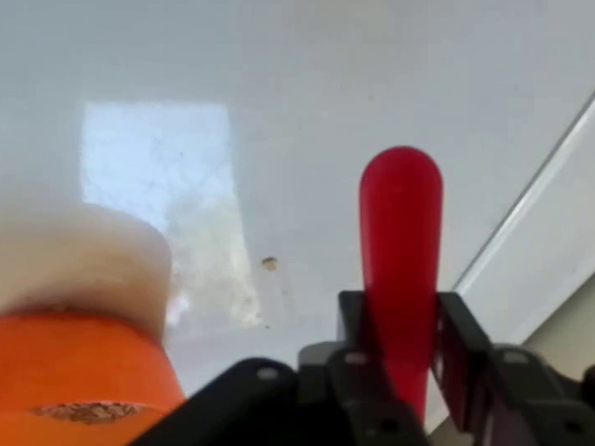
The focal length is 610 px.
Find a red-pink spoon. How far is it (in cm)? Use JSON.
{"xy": [400, 213], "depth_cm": 15.2}
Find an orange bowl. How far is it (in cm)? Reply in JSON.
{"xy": [41, 362], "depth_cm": 22.3}
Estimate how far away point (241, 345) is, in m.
0.32
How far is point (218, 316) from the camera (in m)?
0.29
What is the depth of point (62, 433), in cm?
29.2
